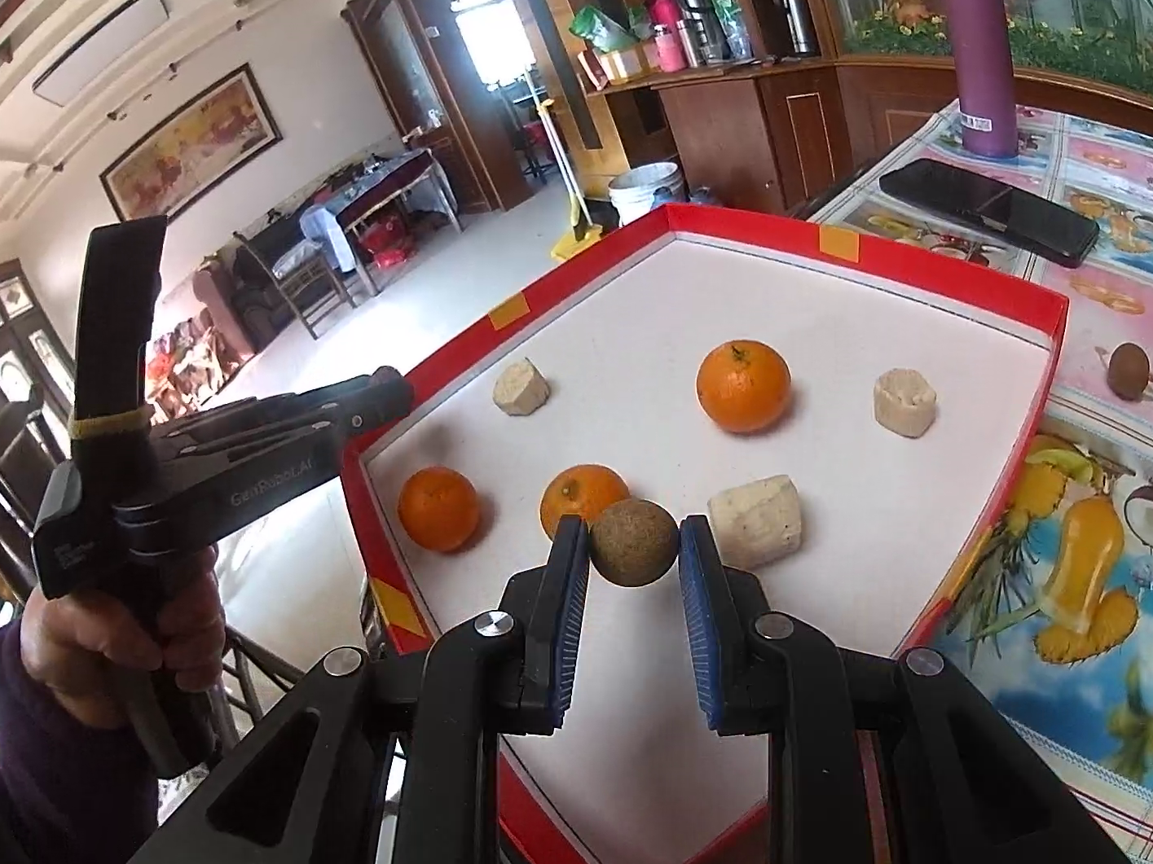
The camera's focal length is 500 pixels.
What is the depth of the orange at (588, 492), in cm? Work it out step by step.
True span ≈ 2.9 cm
Opposite edges: (539, 507), (624, 482)
Span in pixels = √((624 - 539)² + (507 - 482)²) = 89 px
Distance from the camera = focal length × true span / span in pixels = 500 × 2.9 / 89 = 16.3 cm
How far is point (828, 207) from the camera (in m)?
0.319
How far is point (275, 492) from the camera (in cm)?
12.0
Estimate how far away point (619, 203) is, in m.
1.839
